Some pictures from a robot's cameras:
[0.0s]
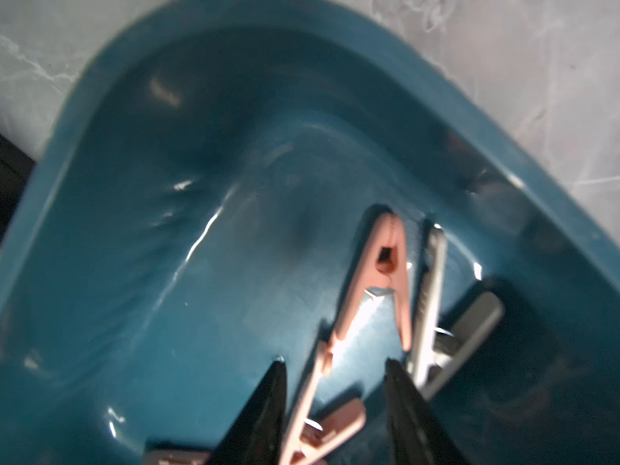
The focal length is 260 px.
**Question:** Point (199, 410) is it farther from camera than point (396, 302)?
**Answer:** Yes

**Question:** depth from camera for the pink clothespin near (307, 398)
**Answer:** 13.7 cm

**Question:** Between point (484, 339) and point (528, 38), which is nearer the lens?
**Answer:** Point (528, 38)

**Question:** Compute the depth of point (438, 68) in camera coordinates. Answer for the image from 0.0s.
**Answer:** 9.6 cm

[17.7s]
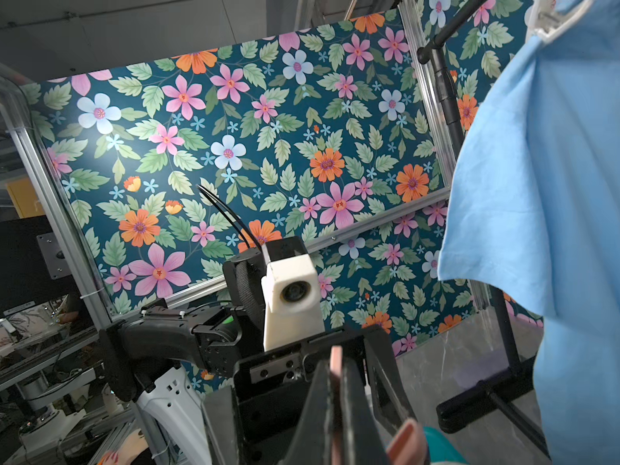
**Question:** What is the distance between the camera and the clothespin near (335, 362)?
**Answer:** 9.1 cm

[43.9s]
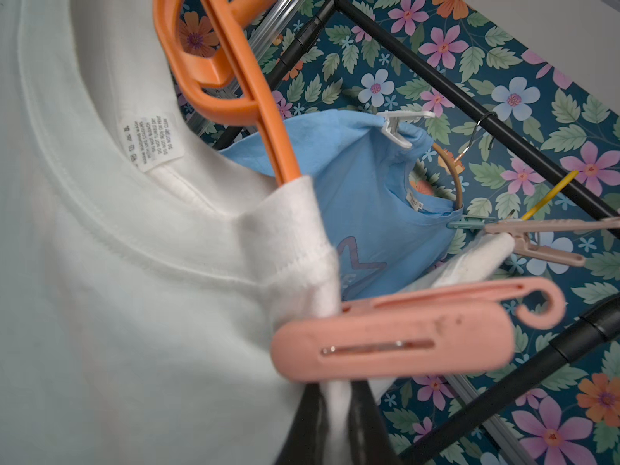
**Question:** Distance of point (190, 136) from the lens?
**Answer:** 13.0 cm

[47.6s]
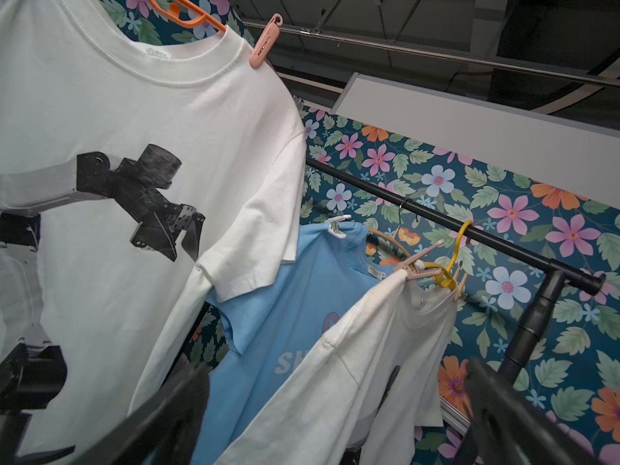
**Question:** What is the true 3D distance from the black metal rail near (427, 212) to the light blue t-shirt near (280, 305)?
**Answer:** 28.2 cm

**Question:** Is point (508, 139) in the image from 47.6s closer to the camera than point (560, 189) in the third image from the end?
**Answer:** No

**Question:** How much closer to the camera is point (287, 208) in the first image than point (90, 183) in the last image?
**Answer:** 18.5 cm

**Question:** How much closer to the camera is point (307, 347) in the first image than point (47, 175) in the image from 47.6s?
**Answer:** 15.0 cm

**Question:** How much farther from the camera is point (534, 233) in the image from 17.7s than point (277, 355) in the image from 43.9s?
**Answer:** 11.4 cm

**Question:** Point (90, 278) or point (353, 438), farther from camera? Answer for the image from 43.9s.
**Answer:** Point (90, 278)

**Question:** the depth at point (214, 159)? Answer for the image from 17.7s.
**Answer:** 70.7 cm

